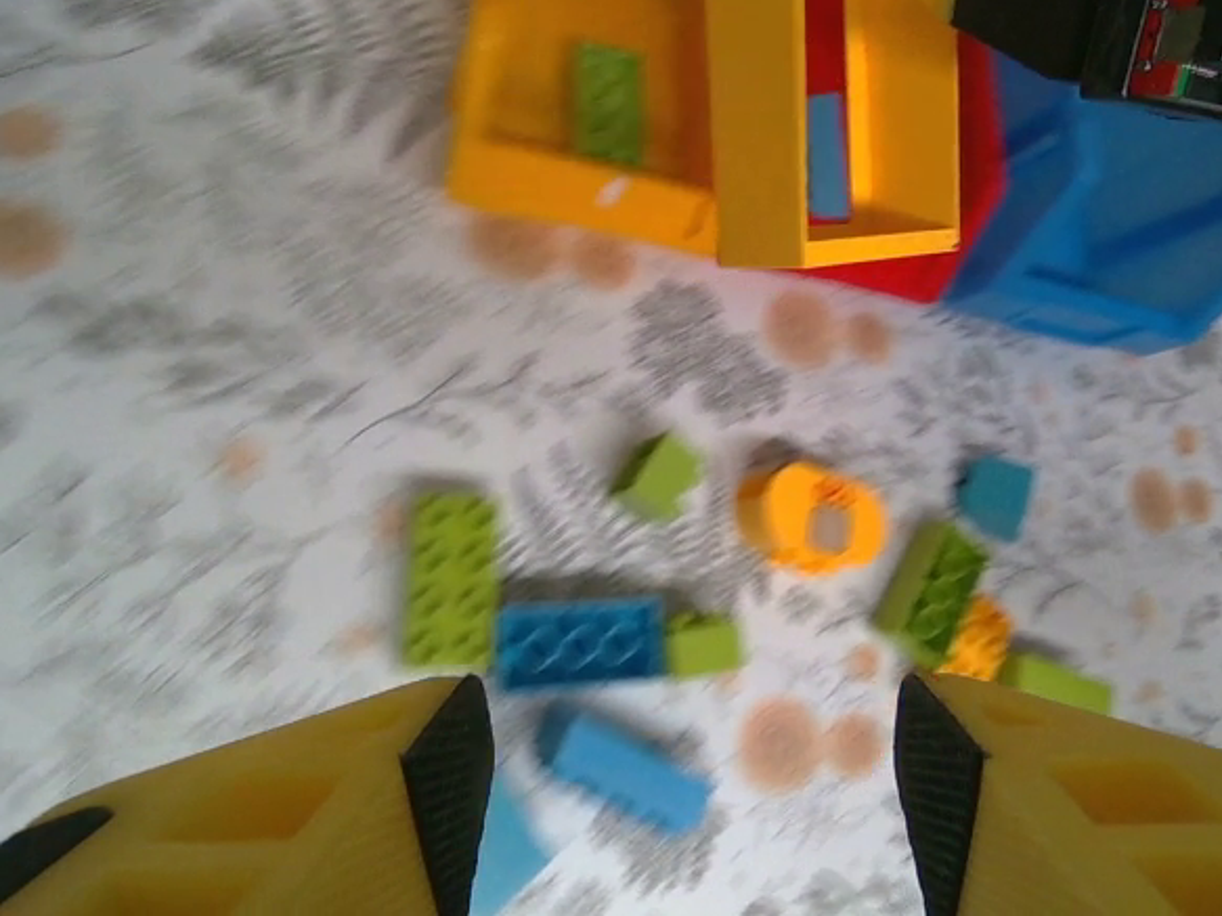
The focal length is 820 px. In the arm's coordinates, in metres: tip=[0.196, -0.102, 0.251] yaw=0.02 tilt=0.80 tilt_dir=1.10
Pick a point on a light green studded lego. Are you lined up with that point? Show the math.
Light green studded lego: pixel (453, 571)
Going straight down, the gripper lands at: (419, 644)
Offset right in the picture ~ 0.011 m
Offset up in the picture ~ 0.026 m
Picture right, in the arm's axes = (cos(yaw), sin(yaw)) = (cos(0.02), sin(0.02)) = (1.000, 0.020)
Picture up, in the arm's axes = (-sin(yaw), cos(yaw)) = (-0.020, 1.000)
Move = offset right * picture right + offset up * picture up = 0.011 * (1.000, 0.020) + 0.026 * (-0.020, 1.000) = (0.010, 0.026) m
New position = tip + move = (0.196, -0.102) + (0.010, 0.026) = (0.206, -0.076) m
Distance to move = sqrt(0.010**2 + 0.026**2) = 0.028 m
Lined up (within 0.02 m)? 0.028 >= 0.02, so no
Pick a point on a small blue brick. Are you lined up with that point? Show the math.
Small blue brick: pixel (583, 749)
Going straight down, the gripper lands at: (419, 644)
Offset right in the picture ~ 0.058 m
Offset up in the picture ~ -0.038 m
Picture right, in the arm's axes = (cos(yaw), sin(yaw)) = (cos(0.02), sin(0.02)) = (1.000, 0.020)
Picture up, in the arm's axes = (-sin(yaw), cos(yaw)) = (-0.020, 1.000)
Move = offset right * picture right + offset up * picture up = 0.058 * (1.000, 0.020) + (-0.038) * (-0.020, 1.000) = (0.059, -0.037) m
New position = tip + move = (0.196, -0.102) + (0.059, -0.037) = (0.255, -0.139) m
Distance to move = sqrt(0.059**2 + (-0.037)**2) = 0.070 m
Lined up (within 0.02 m)? 0.070 >= 0.02, so no
